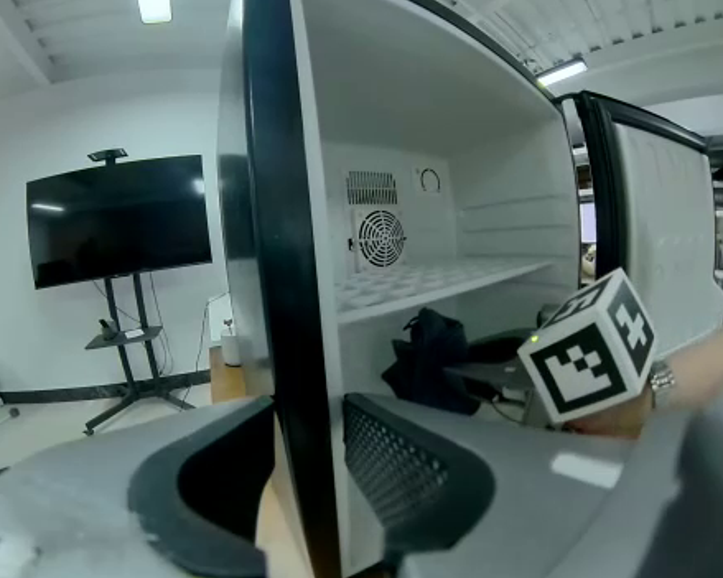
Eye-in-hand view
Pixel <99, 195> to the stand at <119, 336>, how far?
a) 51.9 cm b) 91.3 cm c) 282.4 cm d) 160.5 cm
b) 91.3 cm
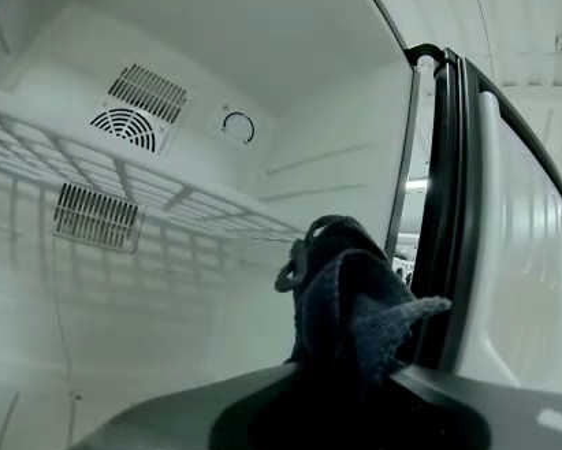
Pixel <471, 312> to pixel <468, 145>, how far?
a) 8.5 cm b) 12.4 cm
b) 12.4 cm
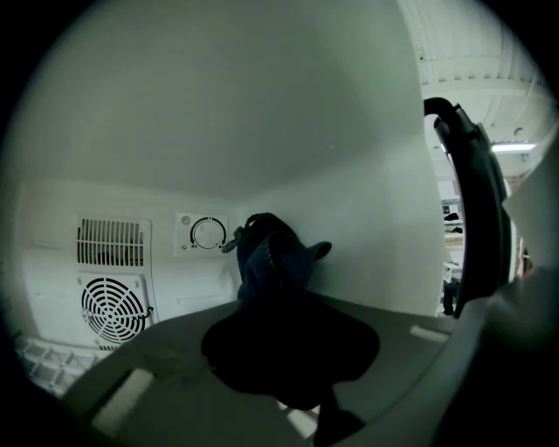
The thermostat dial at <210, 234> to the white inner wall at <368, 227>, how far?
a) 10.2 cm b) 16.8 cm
b) 16.8 cm
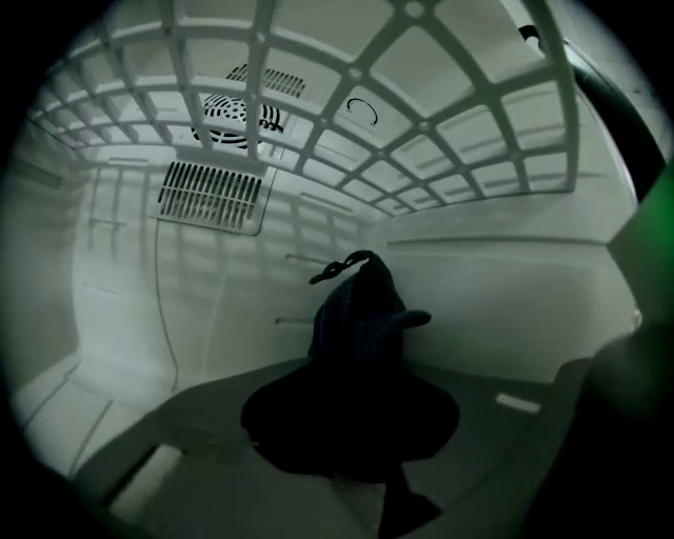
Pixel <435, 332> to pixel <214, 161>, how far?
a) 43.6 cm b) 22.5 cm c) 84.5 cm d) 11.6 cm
b) 22.5 cm
